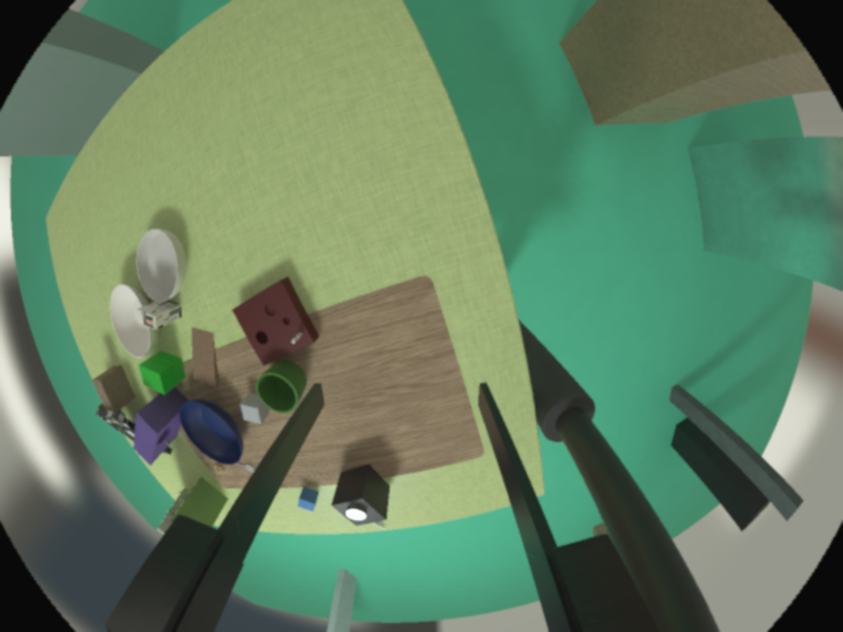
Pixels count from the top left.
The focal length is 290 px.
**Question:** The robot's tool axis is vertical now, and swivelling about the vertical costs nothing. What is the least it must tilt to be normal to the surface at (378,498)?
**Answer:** Around 90°

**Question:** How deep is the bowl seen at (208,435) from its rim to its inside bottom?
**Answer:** Around 3.7 centimetres

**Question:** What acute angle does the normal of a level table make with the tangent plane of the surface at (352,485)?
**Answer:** Around 0°

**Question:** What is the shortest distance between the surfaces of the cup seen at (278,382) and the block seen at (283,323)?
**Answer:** Around 0.5 centimetres

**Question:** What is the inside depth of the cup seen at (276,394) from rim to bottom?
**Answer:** Around 4.0 centimetres

